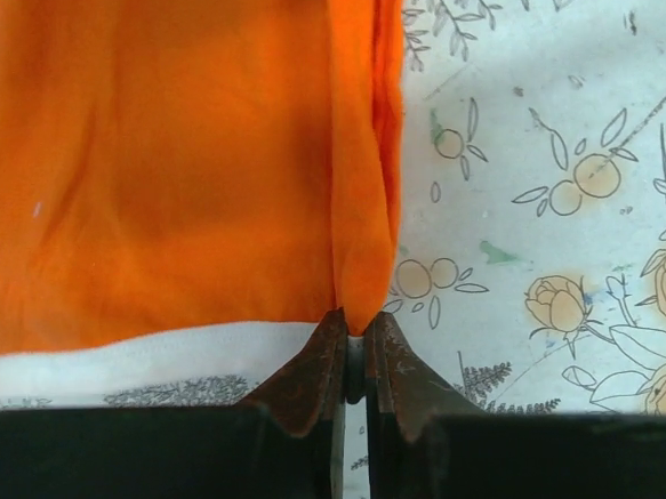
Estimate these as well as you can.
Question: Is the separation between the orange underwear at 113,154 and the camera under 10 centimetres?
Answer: nope

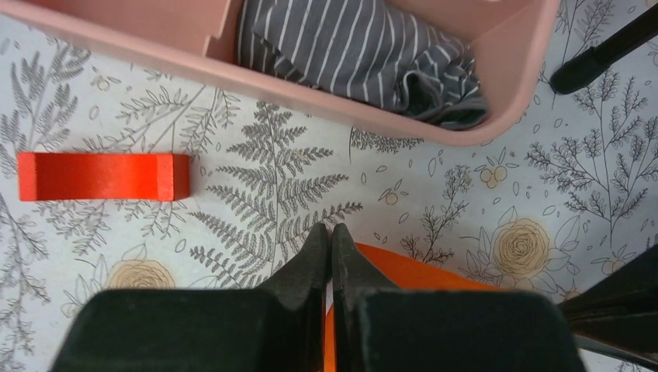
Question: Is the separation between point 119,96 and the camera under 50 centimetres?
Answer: yep

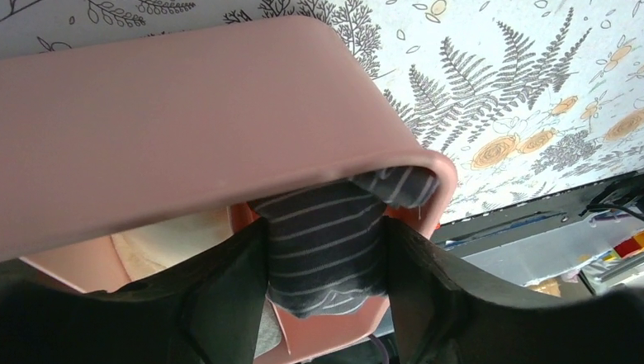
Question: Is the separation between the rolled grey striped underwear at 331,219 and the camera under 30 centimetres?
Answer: yep

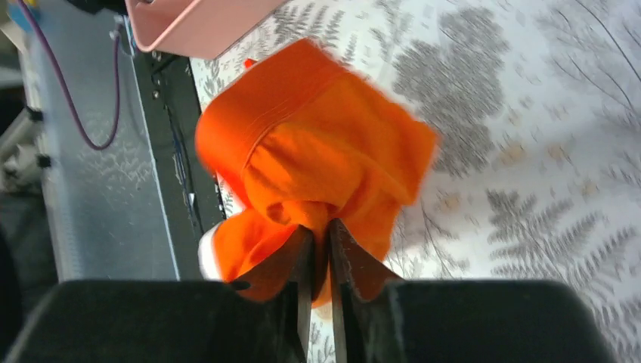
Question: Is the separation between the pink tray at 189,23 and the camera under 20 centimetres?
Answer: nope

